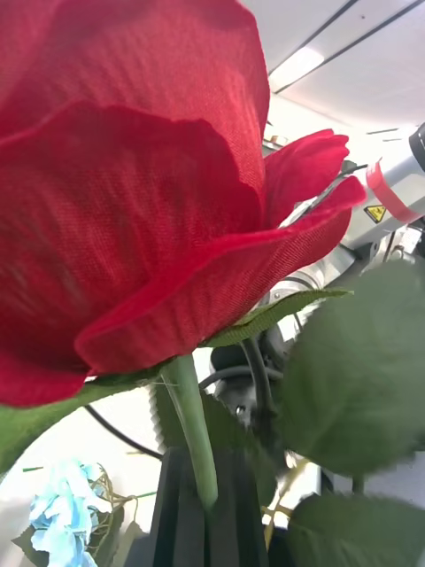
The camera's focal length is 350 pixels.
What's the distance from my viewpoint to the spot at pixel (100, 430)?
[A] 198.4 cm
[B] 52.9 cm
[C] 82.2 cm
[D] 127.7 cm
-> B
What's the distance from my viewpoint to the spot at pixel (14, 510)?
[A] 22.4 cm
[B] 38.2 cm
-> B
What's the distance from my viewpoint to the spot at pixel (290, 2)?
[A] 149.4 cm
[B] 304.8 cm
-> B
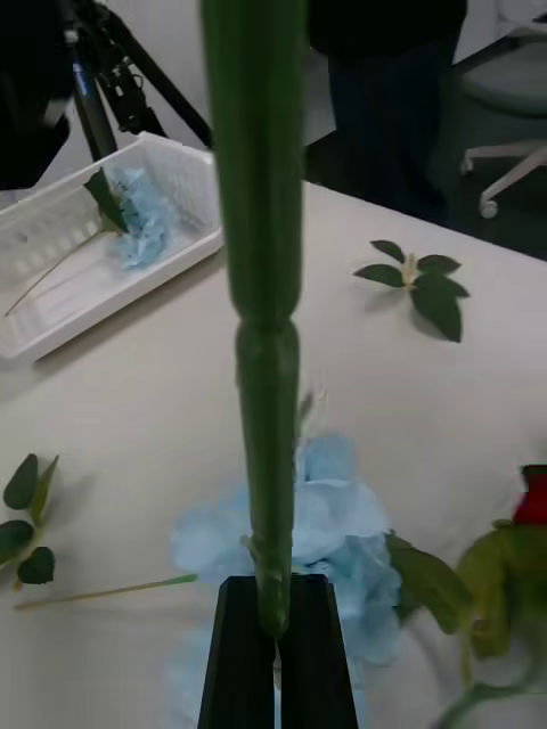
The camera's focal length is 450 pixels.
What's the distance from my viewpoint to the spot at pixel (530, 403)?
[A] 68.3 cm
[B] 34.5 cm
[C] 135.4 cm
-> B
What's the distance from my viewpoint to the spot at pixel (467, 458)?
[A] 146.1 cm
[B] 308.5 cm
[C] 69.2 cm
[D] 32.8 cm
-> D
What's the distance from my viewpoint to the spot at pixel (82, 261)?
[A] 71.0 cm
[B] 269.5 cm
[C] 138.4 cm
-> A
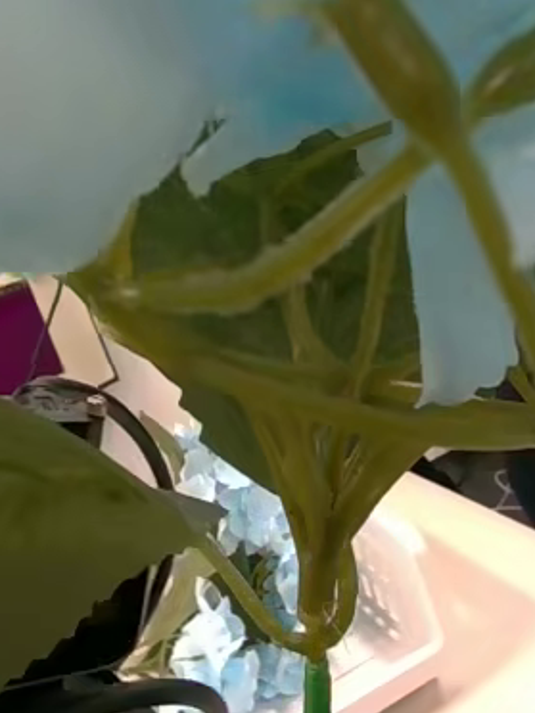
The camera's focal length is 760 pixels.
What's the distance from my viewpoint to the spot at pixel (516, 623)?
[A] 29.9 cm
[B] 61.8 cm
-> B
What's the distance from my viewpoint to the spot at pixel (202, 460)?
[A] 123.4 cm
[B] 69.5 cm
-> B
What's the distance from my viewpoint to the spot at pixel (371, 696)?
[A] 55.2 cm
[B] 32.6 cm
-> A
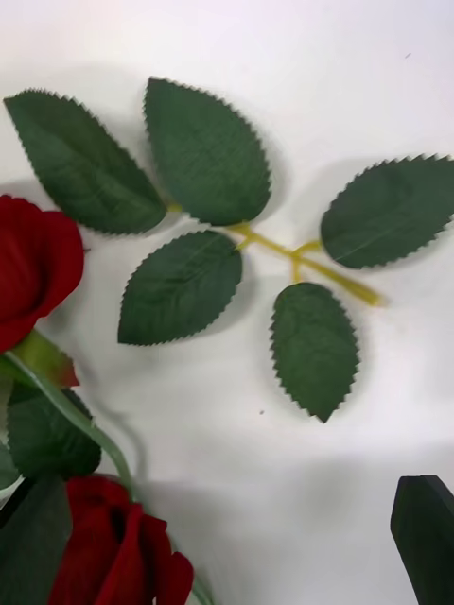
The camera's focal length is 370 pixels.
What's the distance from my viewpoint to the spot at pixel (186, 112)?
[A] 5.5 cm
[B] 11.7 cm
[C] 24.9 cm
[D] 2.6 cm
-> B
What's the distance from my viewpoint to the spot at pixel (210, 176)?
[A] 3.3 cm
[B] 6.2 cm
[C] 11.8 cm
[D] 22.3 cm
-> C
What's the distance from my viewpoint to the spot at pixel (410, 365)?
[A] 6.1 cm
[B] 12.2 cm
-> B
